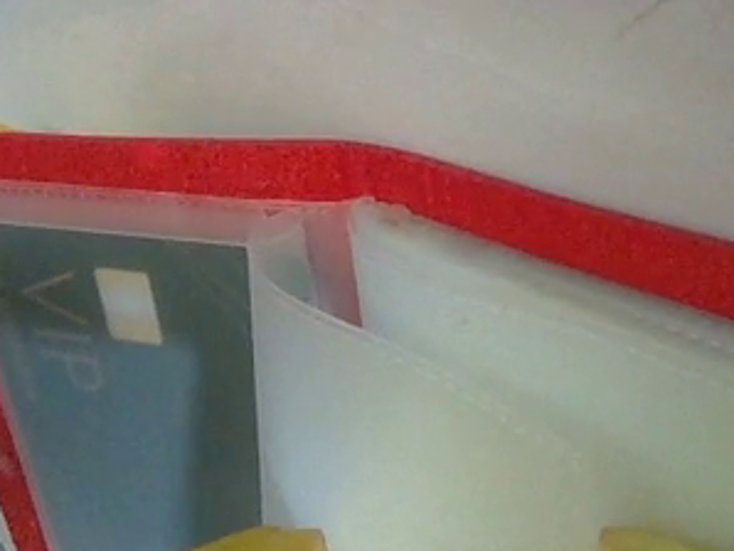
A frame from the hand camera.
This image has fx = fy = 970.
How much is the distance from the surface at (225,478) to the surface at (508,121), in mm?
70 mm
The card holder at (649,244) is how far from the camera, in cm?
8.6 cm
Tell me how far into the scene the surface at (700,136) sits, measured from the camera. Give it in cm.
7.9 cm
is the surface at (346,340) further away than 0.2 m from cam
no
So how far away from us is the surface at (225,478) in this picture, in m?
0.139 m
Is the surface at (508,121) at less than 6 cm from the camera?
no
